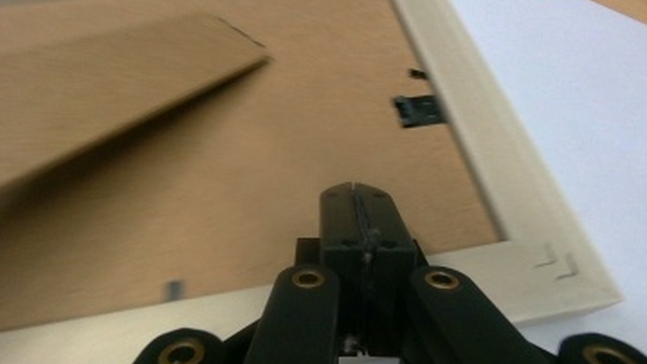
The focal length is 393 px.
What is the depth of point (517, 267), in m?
0.11
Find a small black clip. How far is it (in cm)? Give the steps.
Pixel: (419, 110)
Endpoints: (397, 111), (440, 111)
Size in the image = 440 - 397 = 43 px
True size ~ 1.8 cm
Distance = focal length * true size / size in the image = 393 * 1.8 / 43 = 16.5 cm
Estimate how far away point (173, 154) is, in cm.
14.8
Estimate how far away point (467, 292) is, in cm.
6.8
